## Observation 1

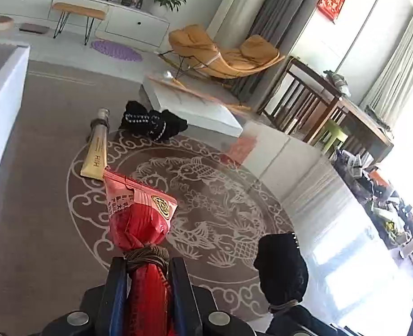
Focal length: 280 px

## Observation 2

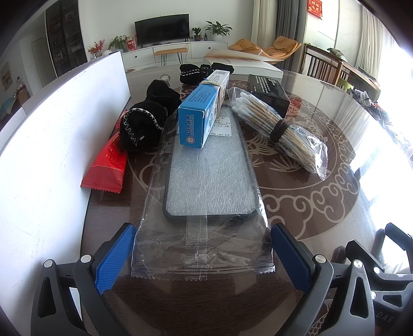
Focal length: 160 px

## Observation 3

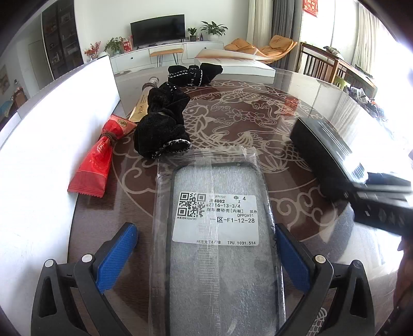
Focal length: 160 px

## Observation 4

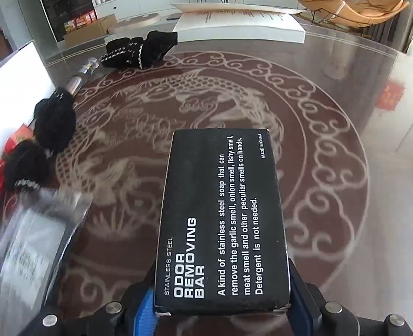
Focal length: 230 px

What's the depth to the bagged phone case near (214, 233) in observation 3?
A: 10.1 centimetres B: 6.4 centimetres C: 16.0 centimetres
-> A
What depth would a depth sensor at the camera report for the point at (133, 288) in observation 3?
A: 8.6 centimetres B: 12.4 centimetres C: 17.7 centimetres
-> A
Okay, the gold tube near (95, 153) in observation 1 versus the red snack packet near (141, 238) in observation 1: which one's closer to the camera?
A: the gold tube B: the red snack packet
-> B
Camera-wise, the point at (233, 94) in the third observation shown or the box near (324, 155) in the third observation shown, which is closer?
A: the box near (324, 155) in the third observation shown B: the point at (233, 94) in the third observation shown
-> A
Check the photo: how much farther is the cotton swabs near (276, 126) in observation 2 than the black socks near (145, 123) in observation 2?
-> 2.0 centimetres
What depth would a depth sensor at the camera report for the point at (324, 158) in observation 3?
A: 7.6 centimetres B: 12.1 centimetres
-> B
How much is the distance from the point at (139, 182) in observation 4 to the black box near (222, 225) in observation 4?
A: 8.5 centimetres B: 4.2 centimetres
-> A
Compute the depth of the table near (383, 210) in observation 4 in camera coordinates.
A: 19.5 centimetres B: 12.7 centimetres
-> B
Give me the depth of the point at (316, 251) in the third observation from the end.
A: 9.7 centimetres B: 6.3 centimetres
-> A
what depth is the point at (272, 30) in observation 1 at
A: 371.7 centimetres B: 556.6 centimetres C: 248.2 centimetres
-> C
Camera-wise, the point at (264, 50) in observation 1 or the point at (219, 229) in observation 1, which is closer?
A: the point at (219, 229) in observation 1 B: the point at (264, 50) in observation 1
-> A
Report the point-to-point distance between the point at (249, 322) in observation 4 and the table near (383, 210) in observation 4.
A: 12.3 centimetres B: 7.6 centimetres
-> A
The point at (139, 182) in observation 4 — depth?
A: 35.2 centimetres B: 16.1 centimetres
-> B
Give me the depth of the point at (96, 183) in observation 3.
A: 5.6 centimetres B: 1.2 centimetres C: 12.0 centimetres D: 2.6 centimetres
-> C
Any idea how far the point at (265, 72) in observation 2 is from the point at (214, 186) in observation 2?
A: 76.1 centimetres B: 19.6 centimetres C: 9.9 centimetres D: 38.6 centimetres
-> D
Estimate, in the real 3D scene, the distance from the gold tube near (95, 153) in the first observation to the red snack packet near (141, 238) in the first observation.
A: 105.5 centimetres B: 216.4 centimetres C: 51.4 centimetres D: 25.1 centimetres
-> D
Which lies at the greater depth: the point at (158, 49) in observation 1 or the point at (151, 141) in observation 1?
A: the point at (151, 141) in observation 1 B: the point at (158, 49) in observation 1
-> B
